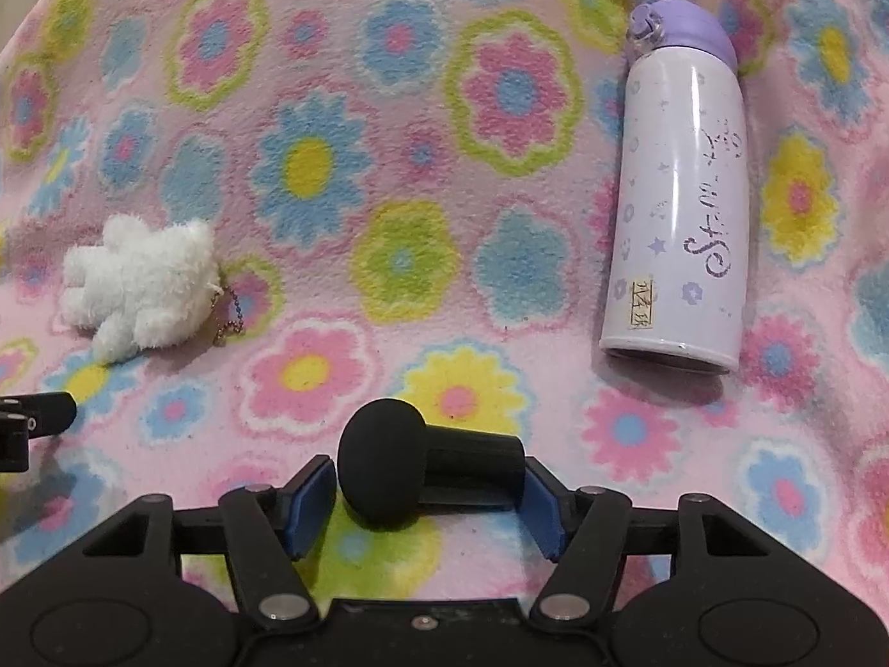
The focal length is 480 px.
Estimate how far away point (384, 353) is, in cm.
20.7
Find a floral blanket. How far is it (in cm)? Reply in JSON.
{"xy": [388, 118], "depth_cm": 20.6}
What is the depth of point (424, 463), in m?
0.120
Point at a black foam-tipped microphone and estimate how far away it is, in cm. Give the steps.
Location: (395, 464)
Opposite edges: (337, 462), (524, 462)
Size in the image = 524 - 337 = 187 px
Actual size ≈ 5.0 cm
Depth = focal length * actual size / size in the image = 480 * 5.0 / 187 = 12.8 cm
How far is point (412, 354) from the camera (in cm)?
20.6
